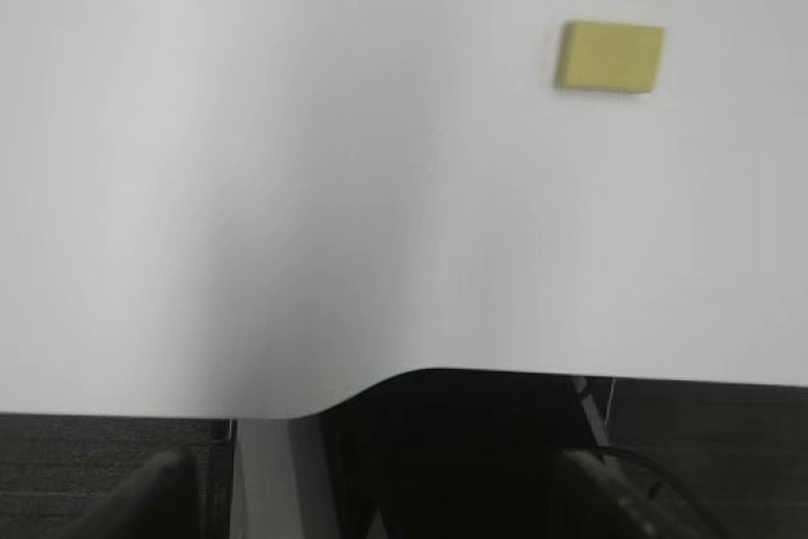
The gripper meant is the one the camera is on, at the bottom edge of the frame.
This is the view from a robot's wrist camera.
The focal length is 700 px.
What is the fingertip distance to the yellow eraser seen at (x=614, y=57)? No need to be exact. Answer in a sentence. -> The distance from the fingertips to the yellow eraser seen at (x=614, y=57) is 18 cm.
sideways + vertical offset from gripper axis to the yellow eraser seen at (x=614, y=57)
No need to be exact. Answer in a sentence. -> In the end effector's frame, pointing the fingers straight at the yellow eraser seen at (x=614, y=57) calls for a shift of 8 cm to the right and 7 cm up.
